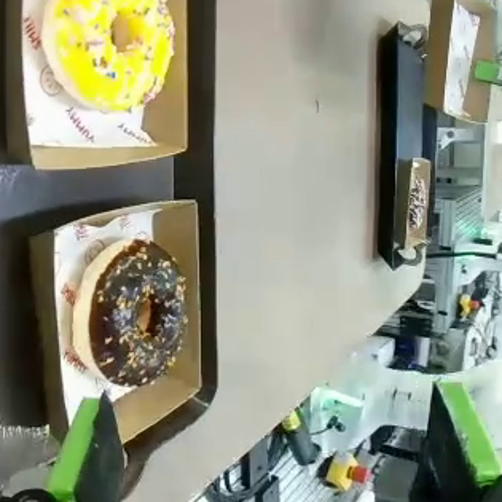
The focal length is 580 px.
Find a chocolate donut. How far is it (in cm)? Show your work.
Location: (133, 292)
Edge pixels: (130, 241), (130, 384)
Size in pixels = 384 - 241 = 143 px
True size ≈ 8.9 cm
Distance from the camera = focal length * true size / size in pixels = 580 * 8.9 / 143 = 36.1 cm
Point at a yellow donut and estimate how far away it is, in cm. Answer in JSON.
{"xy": [107, 2], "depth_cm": 29.3}
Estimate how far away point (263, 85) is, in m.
0.537
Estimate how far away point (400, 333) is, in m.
2.609
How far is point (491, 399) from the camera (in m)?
0.984
